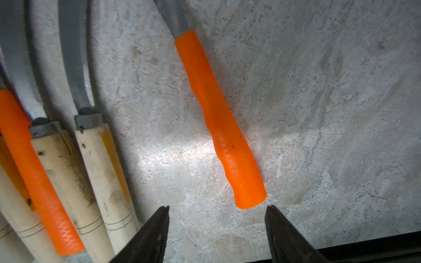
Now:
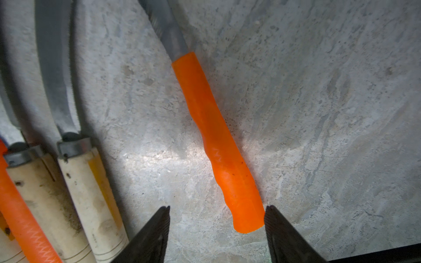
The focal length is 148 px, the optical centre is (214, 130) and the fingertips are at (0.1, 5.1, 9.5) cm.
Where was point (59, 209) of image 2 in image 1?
[75, 180]
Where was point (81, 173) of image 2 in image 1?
[95, 144]
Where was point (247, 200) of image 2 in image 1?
[247, 175]
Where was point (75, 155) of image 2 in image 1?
[89, 127]
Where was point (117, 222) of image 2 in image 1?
[126, 195]
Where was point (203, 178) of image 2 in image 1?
[205, 155]
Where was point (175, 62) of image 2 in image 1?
[178, 39]
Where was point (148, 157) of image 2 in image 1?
[154, 134]
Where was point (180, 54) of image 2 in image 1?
[182, 32]
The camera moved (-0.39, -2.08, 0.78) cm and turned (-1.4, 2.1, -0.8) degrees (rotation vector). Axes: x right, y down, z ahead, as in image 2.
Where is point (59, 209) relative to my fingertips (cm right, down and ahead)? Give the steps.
Same point in image 1: (75, 180)
Lens distortion: small
With the camera's turn undone = (75, 180) rotated by (1.4, -2.1, 0.8) degrees = (65, 176)
Shift in y = 176 - 209 = -33 px
Pixels from centre = 176 - 130 = 46 px
Depth = (focal length * move down - pixels from centre * move ahead) / shift = (148 * (-2.08) - 46 * 0.78) / (-33) = (-307.84 - 35.88) / (-33) = -343.72 / (-33) = 10.4 cm
Right of the camera ≈ -10.9 cm
Down from the camera ≈ 5.2 cm
From the fingertips = (right, down, depth) - fingertips = (-10.9, 5.2, 10.4) - (0.1, 5.1, 9.5) = (-11.0, 0.1, 0.9) cm
Between the fingers? no
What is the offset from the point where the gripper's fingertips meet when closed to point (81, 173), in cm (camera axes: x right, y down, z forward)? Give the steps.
Same point in image 1: (95, 144)
Lens distortion: small
With the camera's turn undone = (95, 144) rotated by (1.4, -2.1, 0.8) degrees = (86, 139)
Shift in y = 139 - 173 = -34 px
Pixels from centre = 139 - 130 = 9 px
Depth = (focal length * move down - pixels from centre * move ahead) / shift = (148 * (-2.08) - 9 * 0.78) / (-34) = (-307.84 - 7.02) / (-34) = -314.86 / (-34) = 9.3 cm
Right of the camera ≈ -8.3 cm
Down from the camera ≈ 2.5 cm
From the fingertips = (right, down, depth) - fingertips = (-8.3, 2.5, 9.3) - (0.1, 5.1, 9.5) = (-8.4, -2.6, -0.2) cm
Between the fingers? no
